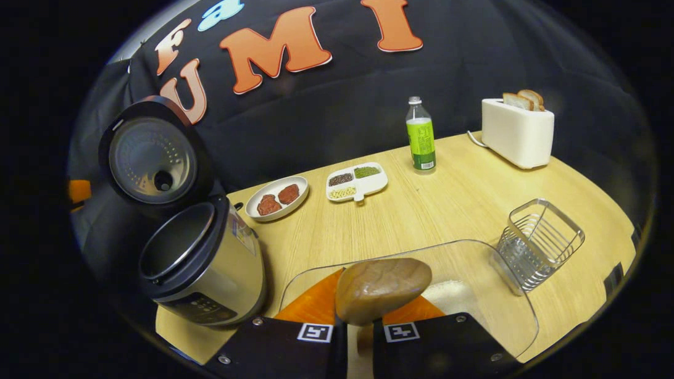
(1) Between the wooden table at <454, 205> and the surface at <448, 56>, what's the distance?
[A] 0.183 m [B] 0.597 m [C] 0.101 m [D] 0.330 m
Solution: [B] 0.597 m
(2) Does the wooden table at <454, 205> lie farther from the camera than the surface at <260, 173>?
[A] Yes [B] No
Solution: [B] No
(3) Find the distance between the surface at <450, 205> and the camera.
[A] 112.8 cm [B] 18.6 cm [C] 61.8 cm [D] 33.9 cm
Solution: [D] 33.9 cm
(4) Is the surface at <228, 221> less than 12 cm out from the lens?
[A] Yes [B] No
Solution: [B] No
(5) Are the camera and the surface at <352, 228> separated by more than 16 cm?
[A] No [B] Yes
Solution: [B] Yes
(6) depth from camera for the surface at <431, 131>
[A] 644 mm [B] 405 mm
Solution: [B] 405 mm
